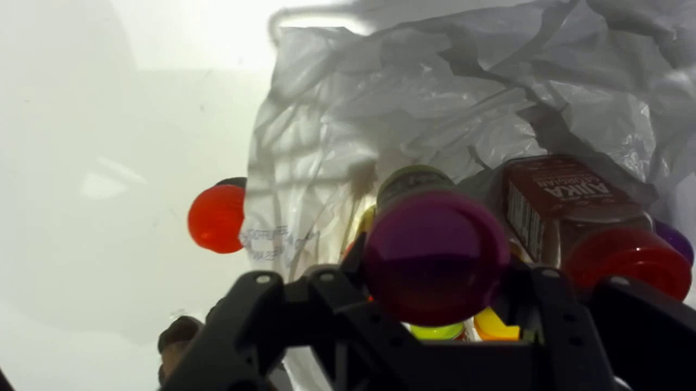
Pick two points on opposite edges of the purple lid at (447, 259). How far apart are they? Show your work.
Real size: about 4.9 cm
Edges: (372, 223), (496, 283)
Size in the image = sqrt((496 - 372)^2 + (283 - 223)^2) = 138 px
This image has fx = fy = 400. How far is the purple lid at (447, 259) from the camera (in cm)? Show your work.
Distance from the camera = focal length * real size / size in the image = 400 * 4.9 / 138 = 14.2 cm
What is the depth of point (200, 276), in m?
0.31
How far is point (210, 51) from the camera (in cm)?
23.6
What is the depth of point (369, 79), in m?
0.22
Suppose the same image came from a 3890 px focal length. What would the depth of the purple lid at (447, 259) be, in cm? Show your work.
Distance from the camera = focal length * real size / size in the image = 3890 * 4.9 / 138 = 138.1 cm
